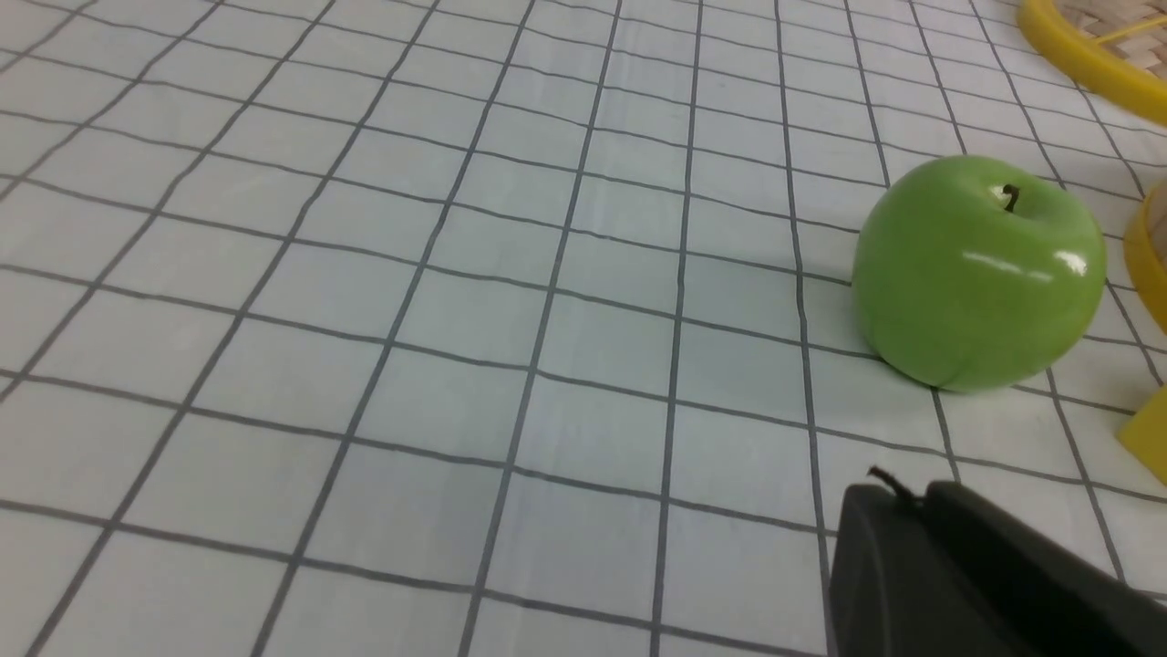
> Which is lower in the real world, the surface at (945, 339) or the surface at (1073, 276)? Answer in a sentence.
It's the surface at (945, 339).
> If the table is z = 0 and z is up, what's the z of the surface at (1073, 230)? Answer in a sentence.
It's 66 millimeters up.
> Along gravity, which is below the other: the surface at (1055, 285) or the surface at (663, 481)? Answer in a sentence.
The surface at (663, 481) is lower.
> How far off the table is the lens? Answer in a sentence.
It's 200 millimeters up.
